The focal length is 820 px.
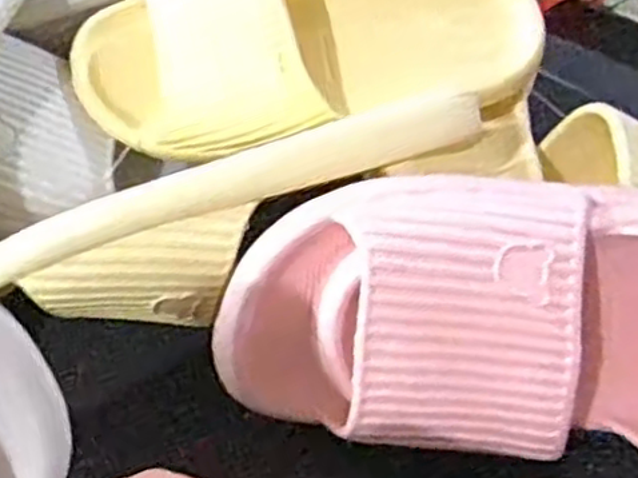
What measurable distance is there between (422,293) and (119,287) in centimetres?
12.4

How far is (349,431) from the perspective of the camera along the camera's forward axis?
0.339m

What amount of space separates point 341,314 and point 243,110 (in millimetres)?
148

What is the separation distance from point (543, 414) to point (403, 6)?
0.244m

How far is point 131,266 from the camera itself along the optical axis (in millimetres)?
337

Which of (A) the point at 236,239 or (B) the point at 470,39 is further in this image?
(B) the point at 470,39

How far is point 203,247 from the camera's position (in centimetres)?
33.8

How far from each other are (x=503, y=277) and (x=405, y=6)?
206 millimetres

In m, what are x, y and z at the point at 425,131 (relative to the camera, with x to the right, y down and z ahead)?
(0.046, -0.048, 0.370)

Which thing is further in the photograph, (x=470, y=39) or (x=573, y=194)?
(x=470, y=39)

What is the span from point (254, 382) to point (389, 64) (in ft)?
0.701

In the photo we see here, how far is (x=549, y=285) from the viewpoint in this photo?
0.321 m

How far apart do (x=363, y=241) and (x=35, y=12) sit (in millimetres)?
257

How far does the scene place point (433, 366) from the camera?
0.326m

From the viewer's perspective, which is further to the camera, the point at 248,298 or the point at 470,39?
the point at 470,39

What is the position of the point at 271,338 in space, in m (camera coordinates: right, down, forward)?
(-0.020, 0.041, 0.343)

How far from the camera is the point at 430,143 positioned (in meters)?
0.375

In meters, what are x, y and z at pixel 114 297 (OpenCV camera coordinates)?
(-0.087, 0.025, 0.342)

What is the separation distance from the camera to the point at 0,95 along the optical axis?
1.370 ft

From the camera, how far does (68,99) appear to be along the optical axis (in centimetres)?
44.0

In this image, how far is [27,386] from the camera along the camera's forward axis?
19.1 centimetres
